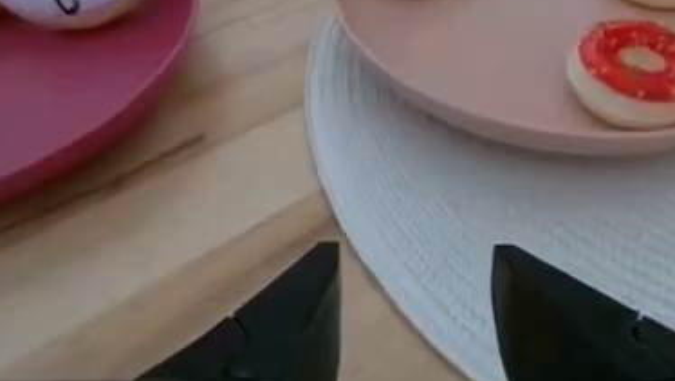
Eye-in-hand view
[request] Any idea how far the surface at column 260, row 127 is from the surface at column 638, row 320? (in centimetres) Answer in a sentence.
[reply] In the real scene, the surface at column 260, row 127 and the surface at column 638, row 320 are separated by 19 cm, point to point.
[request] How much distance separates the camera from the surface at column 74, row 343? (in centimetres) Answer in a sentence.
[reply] The surface at column 74, row 343 is at a depth of 18 cm.
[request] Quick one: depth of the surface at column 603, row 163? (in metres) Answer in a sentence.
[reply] The distance between the lens and the surface at column 603, row 163 is 0.21 m.
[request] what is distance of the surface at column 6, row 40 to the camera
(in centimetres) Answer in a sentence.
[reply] Measured from the camera, the surface at column 6, row 40 is 28 cm away.
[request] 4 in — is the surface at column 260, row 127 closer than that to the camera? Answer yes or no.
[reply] no
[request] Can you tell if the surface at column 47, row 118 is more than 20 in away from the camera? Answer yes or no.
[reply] no
